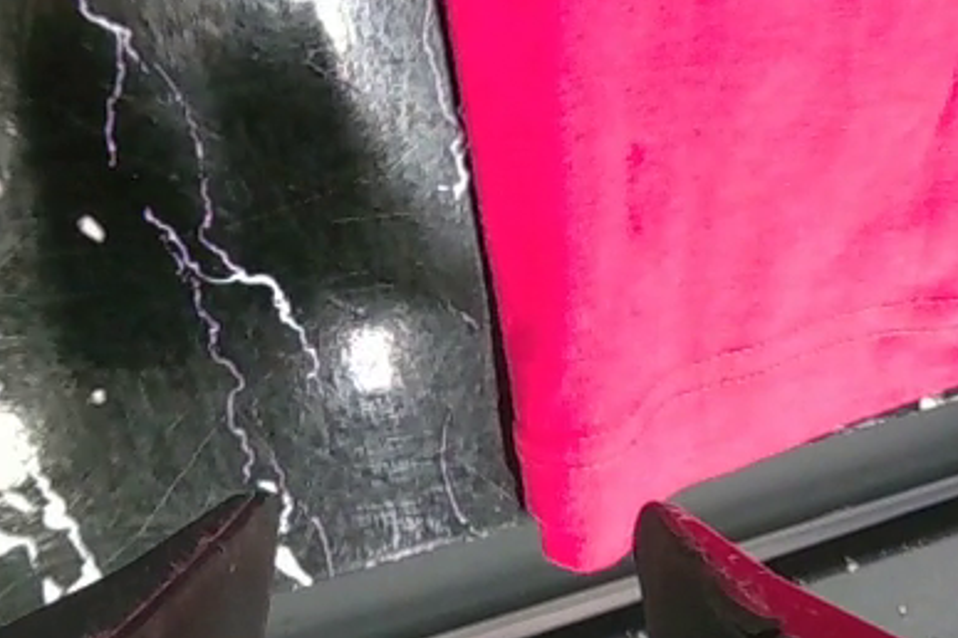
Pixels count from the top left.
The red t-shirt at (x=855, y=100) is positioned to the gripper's right.
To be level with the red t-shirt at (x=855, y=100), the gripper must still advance 0.080 meters.
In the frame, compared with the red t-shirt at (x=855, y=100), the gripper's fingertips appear lower.
